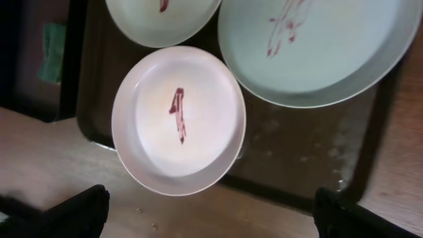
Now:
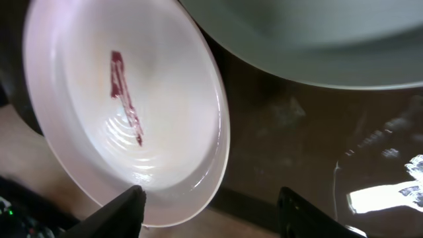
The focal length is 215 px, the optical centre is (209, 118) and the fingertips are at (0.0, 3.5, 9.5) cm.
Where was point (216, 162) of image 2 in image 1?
[233, 151]
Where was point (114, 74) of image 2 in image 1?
[175, 100]
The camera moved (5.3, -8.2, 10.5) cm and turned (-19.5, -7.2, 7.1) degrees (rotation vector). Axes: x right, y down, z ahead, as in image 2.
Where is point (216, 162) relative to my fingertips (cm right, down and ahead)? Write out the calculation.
In image 1: (233, 151)
Lens distortion: small
With the camera's turn undone = (233, 151) rotated by (19.5, 7.2, -7.1) degrees = (261, 72)
Disparity in y = 72 - 162 = -90 px
Pixels from centre = 72 - 118 = -46 px
Depth = (focal length * move down - pixels from centre * move ahead) / disparity = (215 * (-8.2) - (-46) * 10.5) / (-90) = (-1763 - (-483)) / (-90) = -1280 / (-90) = 14.2 cm
Right of the camera = (x - centre x) * depth / focal length = (216 - 209) * 14.2 / 215 = 0.5 cm
Down from the camera = (y - centre y) * depth / focal length = (162 - 118) * 14.2 / 215 = 2.9 cm
Offset = (right, down, depth) - fingertips = (0.5, 2.9, 14.2) - (0.0, 3.5, 9.5) = (0.5, -0.6, 4.7) cm
Is that point where the fingertips would close? no
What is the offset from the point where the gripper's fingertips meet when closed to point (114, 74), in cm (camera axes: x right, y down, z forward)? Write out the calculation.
In image 1: (175, 100)
Lens distortion: small
With the camera's turn undone = (175, 100) rotated by (19.5, 7.2, -7.1) degrees = (194, 25)
Disparity in x = 194 - 114 = 80 px
Pixels from centre = 194 - 209 = -15 px
Depth = (focal length * move right - pixels from centre * move ahead) / disparity = (215 * 5.3 - (-15) * 10.5) / 80 = (1139.5 - (-157.5)) / 80 = 1297 / 80 = 16.2 cm
Right of the camera = (x - centre x) * depth / focal length = (114 - 209) * 16.2 / 215 = -7.2 cm
Down from the camera = (y - centre y) * depth / focal length = (74 - 118) * 16.2 / 215 = -3.3 cm
Offset = (right, down, depth) - fingertips = (-7.2, -3.3, 16.2) - (0.0, 3.5, 9.5) = (-7.2, -6.8, 6.7) cm
Is that point where the fingertips would close? no
